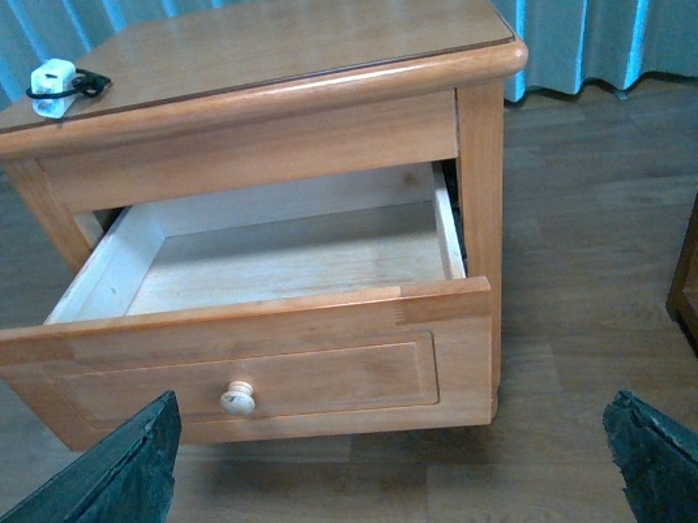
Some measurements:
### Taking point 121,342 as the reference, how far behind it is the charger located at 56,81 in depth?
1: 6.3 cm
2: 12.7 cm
1

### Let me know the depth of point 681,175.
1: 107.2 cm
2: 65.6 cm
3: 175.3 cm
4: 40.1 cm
1

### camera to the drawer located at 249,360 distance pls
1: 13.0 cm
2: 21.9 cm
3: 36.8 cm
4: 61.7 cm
3

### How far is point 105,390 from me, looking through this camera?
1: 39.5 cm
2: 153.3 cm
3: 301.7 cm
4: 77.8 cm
1

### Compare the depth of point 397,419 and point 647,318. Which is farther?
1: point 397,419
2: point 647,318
2

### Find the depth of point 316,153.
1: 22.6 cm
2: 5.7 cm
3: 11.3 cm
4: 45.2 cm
4

